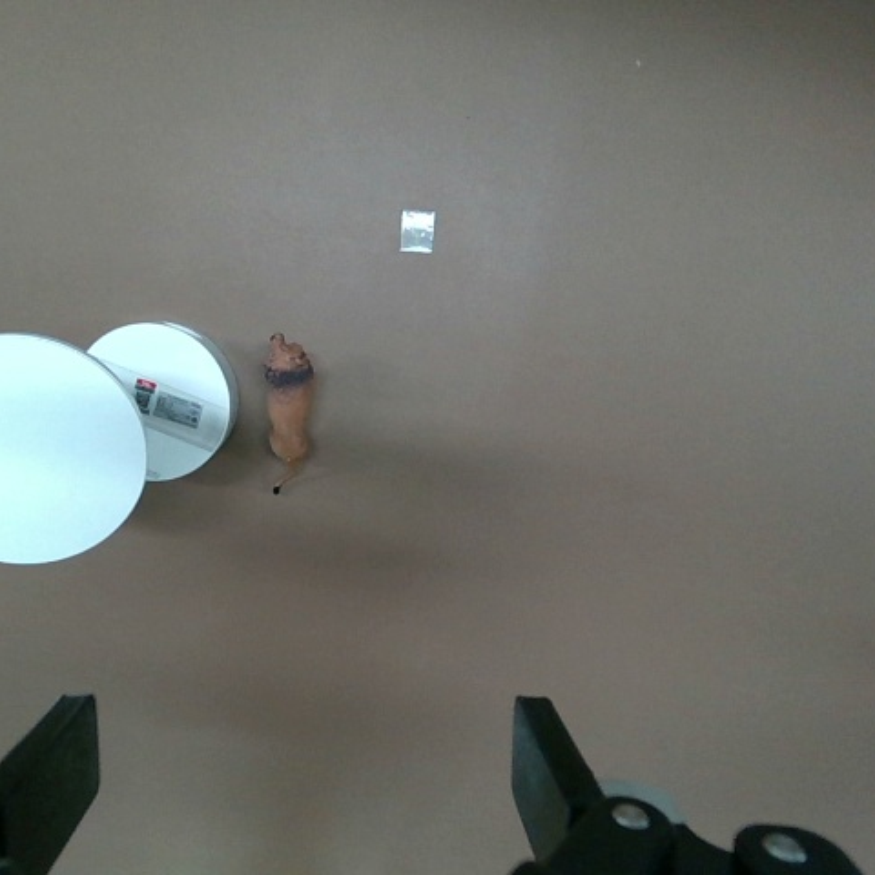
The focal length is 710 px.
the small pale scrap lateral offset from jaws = 5.9 centimetres to the right
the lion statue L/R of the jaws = Left
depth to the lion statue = 50.2 centimetres
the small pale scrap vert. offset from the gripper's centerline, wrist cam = 19.0 centimetres up
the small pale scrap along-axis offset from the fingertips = 38.0 centimetres
